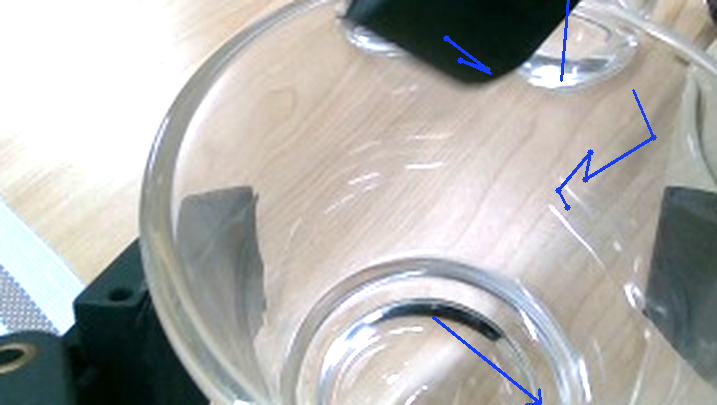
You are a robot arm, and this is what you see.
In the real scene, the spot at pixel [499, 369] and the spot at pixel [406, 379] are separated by 1.0 inches, point to point.
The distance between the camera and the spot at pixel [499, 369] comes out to 6.4 inches.
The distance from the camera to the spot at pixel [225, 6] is 11.3 inches.
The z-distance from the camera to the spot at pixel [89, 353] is 2.8 inches.
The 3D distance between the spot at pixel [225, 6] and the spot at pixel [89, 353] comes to 9.8 inches.
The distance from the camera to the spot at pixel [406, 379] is 6.4 inches.
